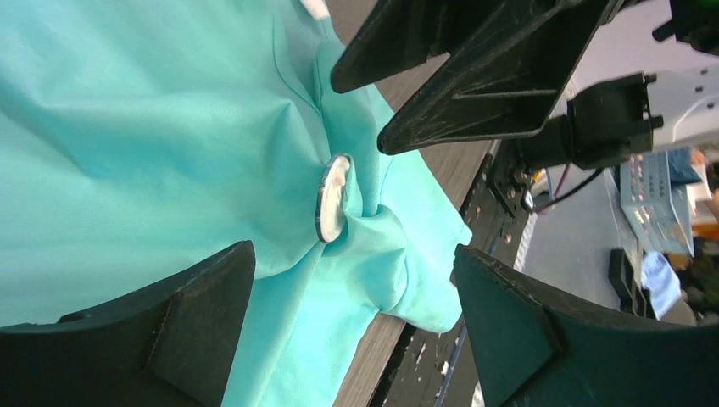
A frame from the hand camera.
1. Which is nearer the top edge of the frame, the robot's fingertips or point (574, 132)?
point (574, 132)
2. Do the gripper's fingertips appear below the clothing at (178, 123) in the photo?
yes
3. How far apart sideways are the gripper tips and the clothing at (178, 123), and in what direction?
8.0 cm to the left
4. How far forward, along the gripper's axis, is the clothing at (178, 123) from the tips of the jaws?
5.5 cm
